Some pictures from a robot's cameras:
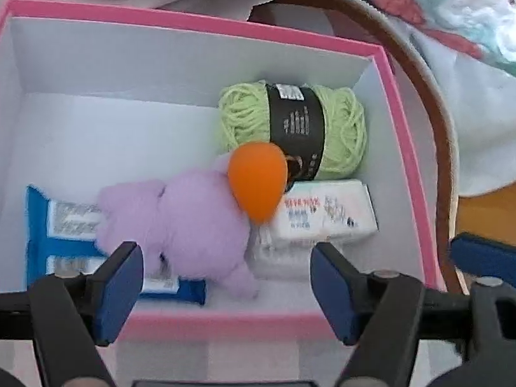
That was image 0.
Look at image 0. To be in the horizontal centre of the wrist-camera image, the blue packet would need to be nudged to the right.
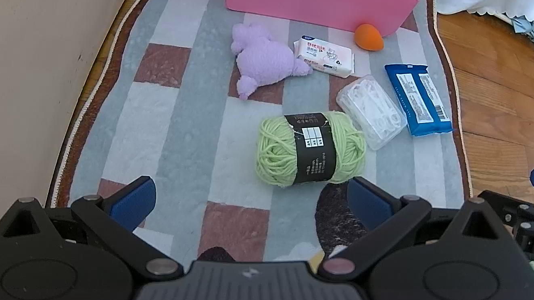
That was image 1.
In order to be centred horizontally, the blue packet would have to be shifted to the left.
